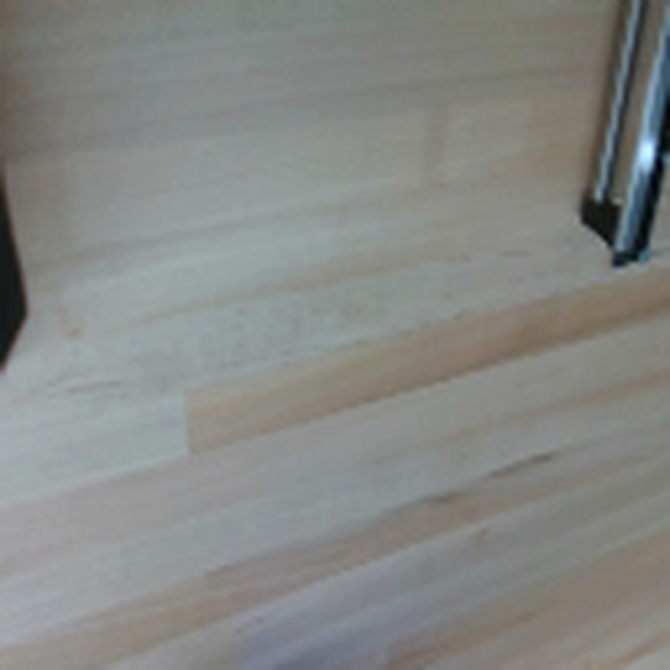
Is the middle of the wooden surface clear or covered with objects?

Clear.

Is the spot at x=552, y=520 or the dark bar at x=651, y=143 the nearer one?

Should be the dark bar at x=651, y=143.

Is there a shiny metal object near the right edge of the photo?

Yes, at the upper right.

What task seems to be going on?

No clear task can be made out, as the view shows mostly a bare wooden surface.

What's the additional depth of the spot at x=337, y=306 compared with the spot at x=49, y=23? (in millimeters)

That's about 110 millimeters.

